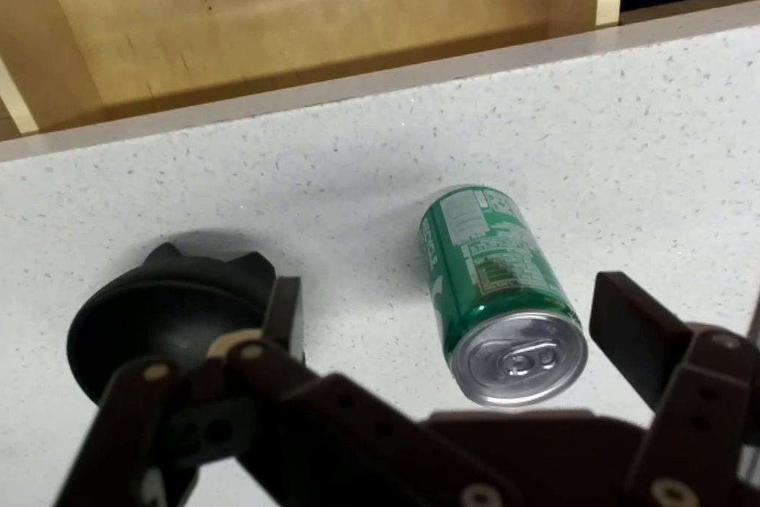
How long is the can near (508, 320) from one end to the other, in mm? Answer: 109 mm
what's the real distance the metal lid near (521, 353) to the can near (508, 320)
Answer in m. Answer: 0.018 m
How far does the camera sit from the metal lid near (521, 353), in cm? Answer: 21.3 cm
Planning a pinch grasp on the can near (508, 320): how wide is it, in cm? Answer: 5.3 cm
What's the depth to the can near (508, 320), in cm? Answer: 20.5 cm
